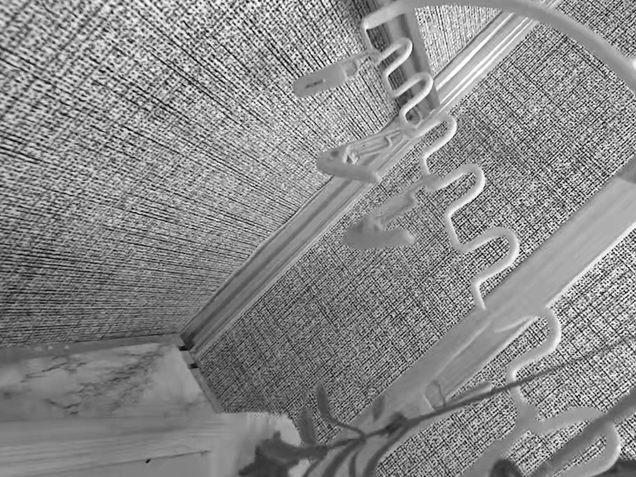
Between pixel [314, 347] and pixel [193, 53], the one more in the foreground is pixel [193, 53].
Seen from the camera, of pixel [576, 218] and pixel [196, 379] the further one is pixel [196, 379].
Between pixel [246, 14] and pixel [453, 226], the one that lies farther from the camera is pixel [453, 226].
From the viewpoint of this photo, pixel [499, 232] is 53.1 cm away.
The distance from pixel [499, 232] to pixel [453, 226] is 6.2 cm.
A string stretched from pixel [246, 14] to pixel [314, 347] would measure 40.9 cm.
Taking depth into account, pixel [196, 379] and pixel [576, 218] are 50.7 cm apart.
